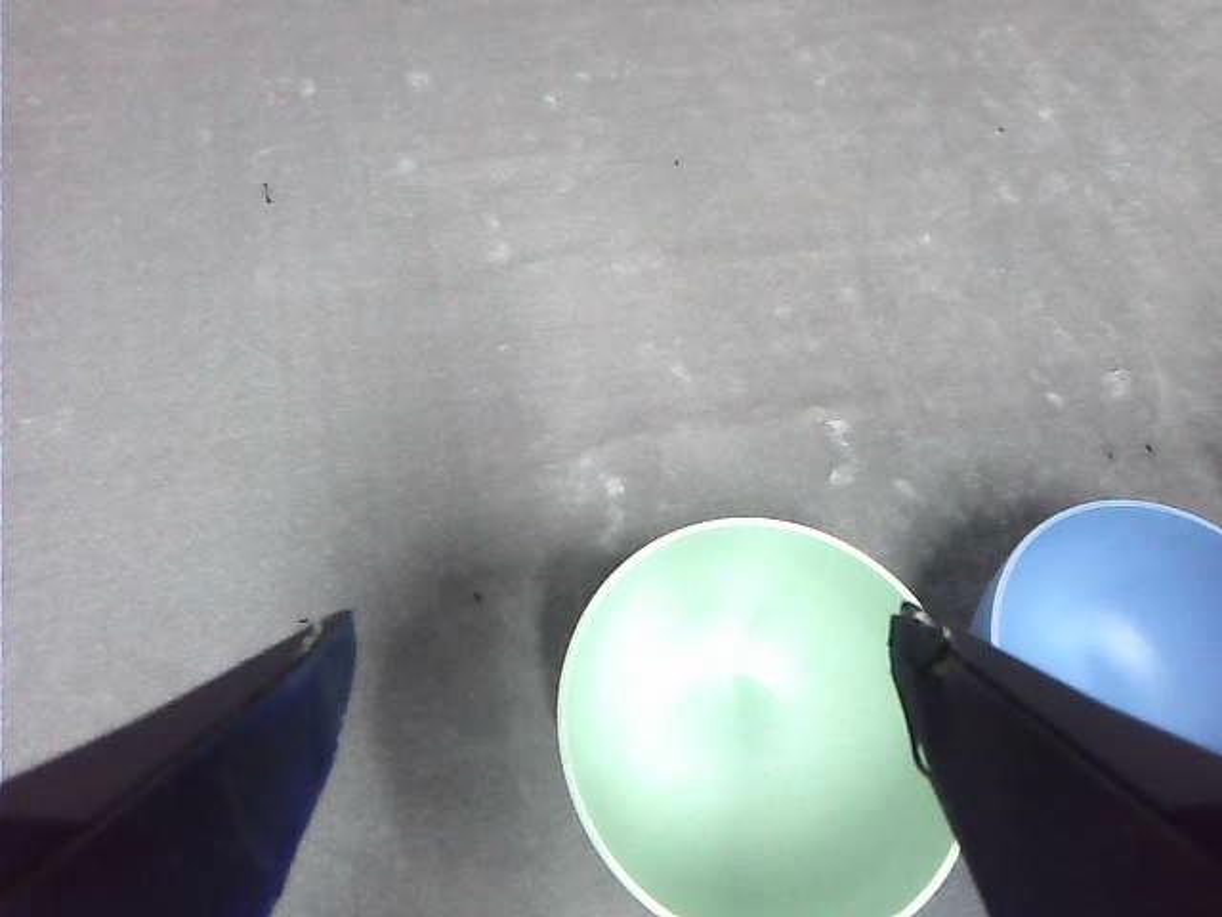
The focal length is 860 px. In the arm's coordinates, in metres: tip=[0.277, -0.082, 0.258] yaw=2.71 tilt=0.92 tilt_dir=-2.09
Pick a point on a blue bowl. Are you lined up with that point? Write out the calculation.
Blue bowl: at (1117, 612)
Going straight down, the gripper lands at: (560, 861)
Offset right in the picture ~ 0.257 m
Offset up in the picture ~ 0.106 m
Picture right, in the arm's axes = (cos(yaw), sin(yaw)) = (cos(2.71), sin(2.71)) = (-0.908, 0.418)
Picture up, in the arm's axes = (-sin(yaw), cos(yaw)) = (-0.418, -0.908)
Move = offset right * picture right + offset up * picture up = 0.257 * (-0.908, 0.418) + 0.106 * (-0.418, -0.908) = (-0.278, 0.011) m
New position = tip + move = (0.277, -0.082) + (-0.278, 0.011) = (-0.001, -0.071) m
Distance to move = sqrt((-0.278)**2 + 0.011**2) = 0.278 m
Lined up (within 0.02 m)? 0.278 >= 0.02, so no
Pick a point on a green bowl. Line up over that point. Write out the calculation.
Green bowl: at (745, 726)
Going straight down, the gripper lands at: (560, 861)
Offset right in the picture ~ 0.077 m
Offset up in the picture ~ 0.051 m
Picture right, in the arm's axes = (cos(yaw), sin(yaw)) = (cos(2.71), sin(2.71)) = (-0.908, 0.418)
Picture up, in the arm's axes = (-sin(yaw), cos(yaw)) = (-0.418, -0.908)
Move = offset right * picture right + offset up * picture up = 0.077 * (-0.908, 0.418) + 0.051 * (-0.418, -0.908) = (-0.091, -0.014) m
New position = tip + move = (0.277, -0.082) + (-0.091, -0.014) = (0.186, -0.096) m
Distance to move = sqrt((-0.091)**2 + (-0.014)**2) = 0.092 m
Lined up before moving (within 0.02 m)? 0.092 >= 0.02, so no
